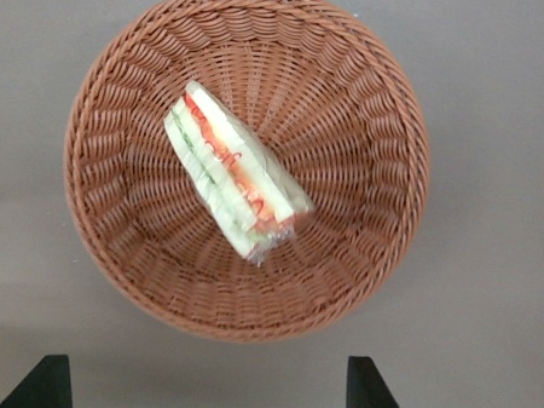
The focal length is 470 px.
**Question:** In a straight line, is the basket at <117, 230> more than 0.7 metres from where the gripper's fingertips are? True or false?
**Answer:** False.

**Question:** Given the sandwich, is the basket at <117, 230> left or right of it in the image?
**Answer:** left

